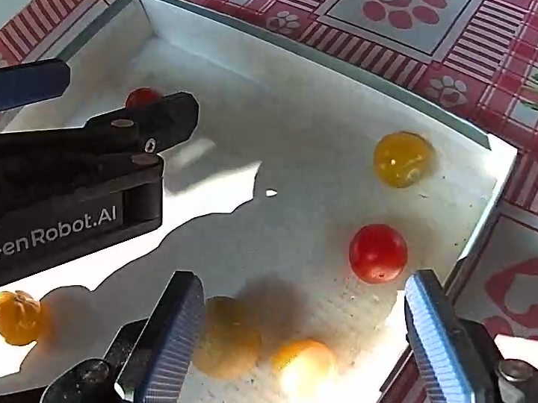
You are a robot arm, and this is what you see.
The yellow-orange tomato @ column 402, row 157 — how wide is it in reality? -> 23 mm.
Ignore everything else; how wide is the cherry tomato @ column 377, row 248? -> 21 mm.
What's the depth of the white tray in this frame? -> 191 mm.
